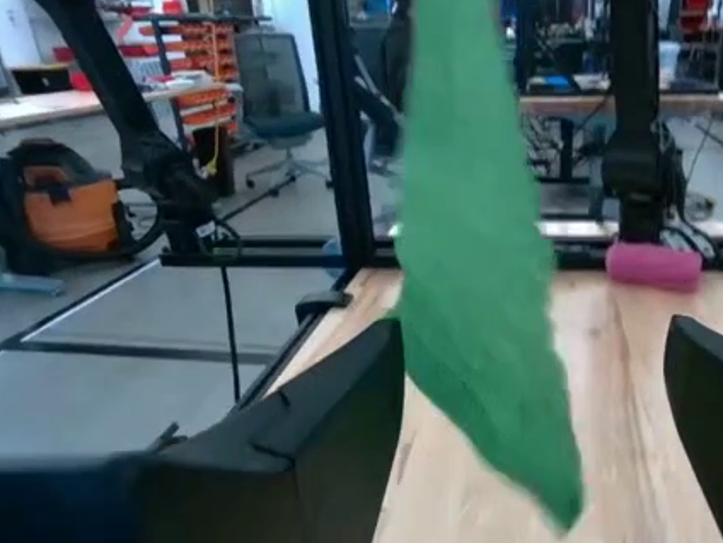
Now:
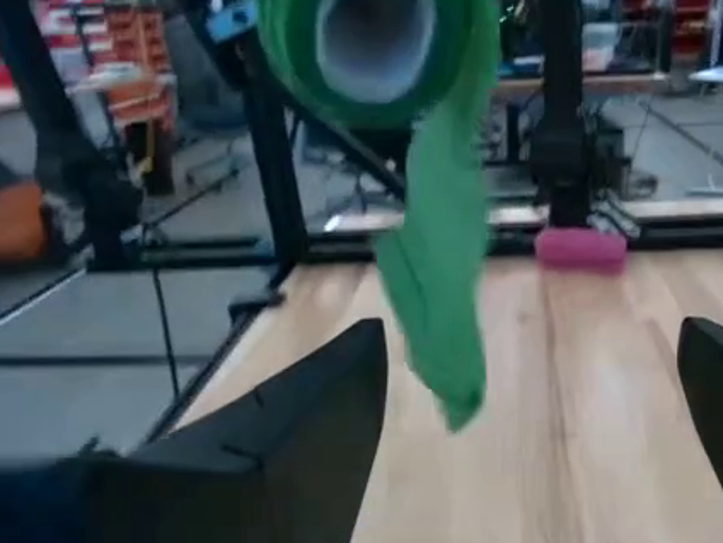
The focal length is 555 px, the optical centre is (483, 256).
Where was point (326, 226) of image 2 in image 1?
[389, 231]
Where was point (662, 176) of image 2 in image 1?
[719, 200]
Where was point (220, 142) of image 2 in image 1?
[279, 149]
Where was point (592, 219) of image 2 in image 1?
[665, 236]
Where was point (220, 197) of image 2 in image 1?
[278, 201]
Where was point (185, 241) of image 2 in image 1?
[254, 239]
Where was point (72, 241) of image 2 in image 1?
[141, 237]
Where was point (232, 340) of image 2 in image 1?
[299, 339]
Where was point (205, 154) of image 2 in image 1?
[265, 160]
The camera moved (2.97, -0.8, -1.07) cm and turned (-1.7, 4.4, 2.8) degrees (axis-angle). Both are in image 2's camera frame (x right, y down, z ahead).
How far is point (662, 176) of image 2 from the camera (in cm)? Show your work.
In image 1: (719, 200)
Lens distortion: small
With the camera's turn undone = (719, 200) rotated by (1.7, -4.4, -2.8) degrees = (668, 175)
Shift in x = 668 − 662 = 6 px, too small to triangulate
Depth ≈ 349.1 cm
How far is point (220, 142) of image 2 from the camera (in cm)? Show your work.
In image 1: (279, 149)
Lens distortion: small
With the camera's turn undone = (279, 149) rotated by (1.7, -4.4, -2.8) degrees = (222, 140)
Shift in x = 222 − 220 = 2 px, too small to triangulate
Depth ≈ 405.1 cm
